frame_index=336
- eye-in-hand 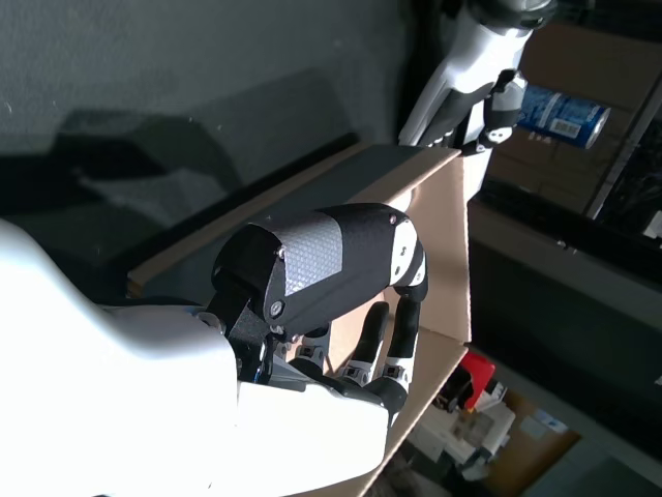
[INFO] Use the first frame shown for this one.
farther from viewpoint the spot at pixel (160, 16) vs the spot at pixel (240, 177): the spot at pixel (240, 177)
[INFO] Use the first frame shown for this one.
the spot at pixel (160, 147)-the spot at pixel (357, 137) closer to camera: the spot at pixel (160, 147)
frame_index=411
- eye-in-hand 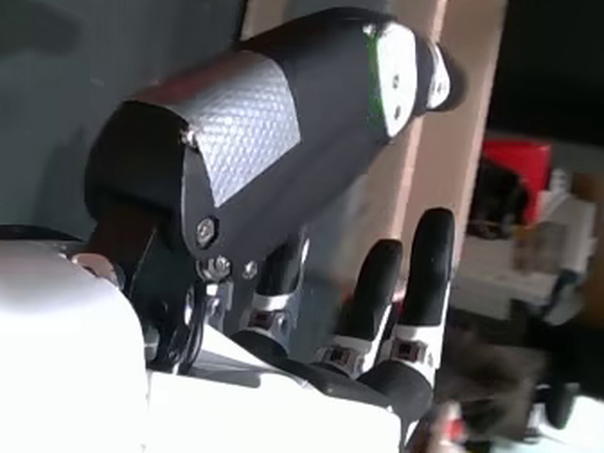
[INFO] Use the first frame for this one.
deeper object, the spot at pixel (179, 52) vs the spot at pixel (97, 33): the spot at pixel (179, 52)
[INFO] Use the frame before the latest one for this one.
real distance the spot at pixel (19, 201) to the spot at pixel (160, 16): 0.093 m
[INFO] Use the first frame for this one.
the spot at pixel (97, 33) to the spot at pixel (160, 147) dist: 0.052 m
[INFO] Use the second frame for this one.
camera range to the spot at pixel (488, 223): 2.327 m
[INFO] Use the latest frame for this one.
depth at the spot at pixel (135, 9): 0.248 m
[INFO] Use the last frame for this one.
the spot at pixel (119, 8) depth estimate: 0.239 m
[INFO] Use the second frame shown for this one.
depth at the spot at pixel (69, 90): 0.226 m
